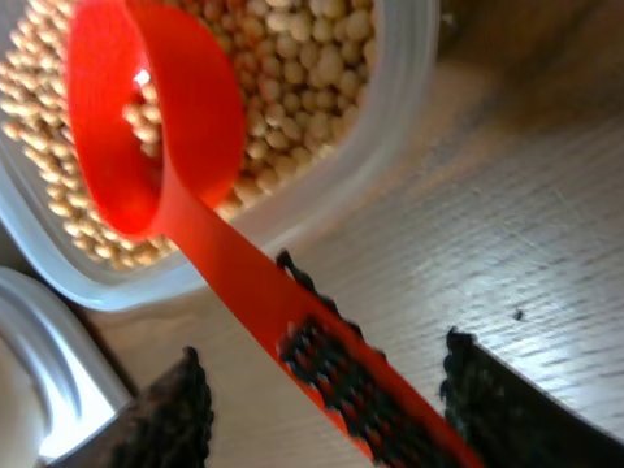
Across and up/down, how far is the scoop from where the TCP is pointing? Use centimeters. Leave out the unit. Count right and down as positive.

-5.3, -2.6

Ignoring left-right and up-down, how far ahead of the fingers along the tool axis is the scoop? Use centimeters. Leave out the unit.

4.9

